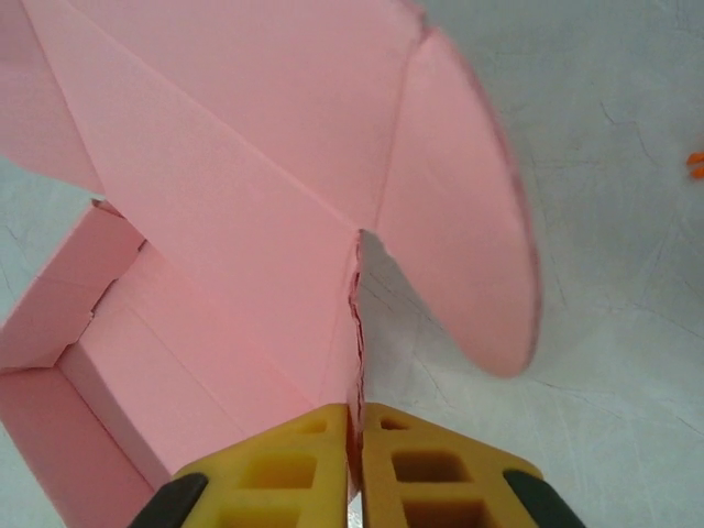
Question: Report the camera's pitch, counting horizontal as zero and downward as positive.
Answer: 70 degrees

